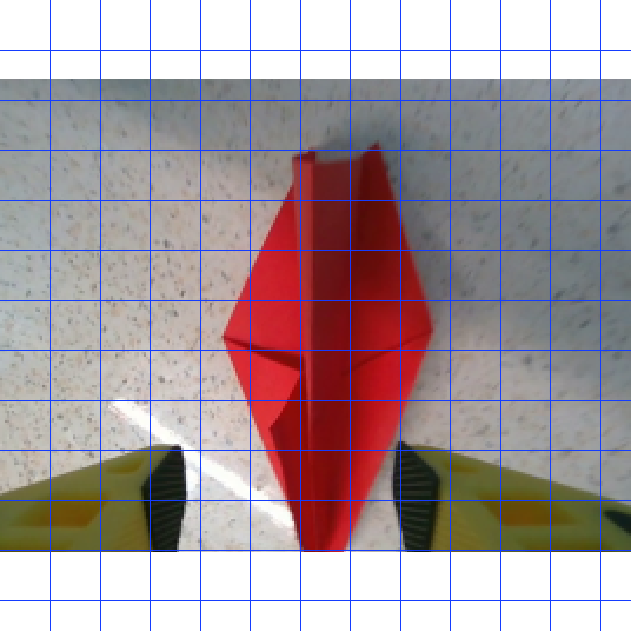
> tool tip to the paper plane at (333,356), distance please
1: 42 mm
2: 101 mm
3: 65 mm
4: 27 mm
2
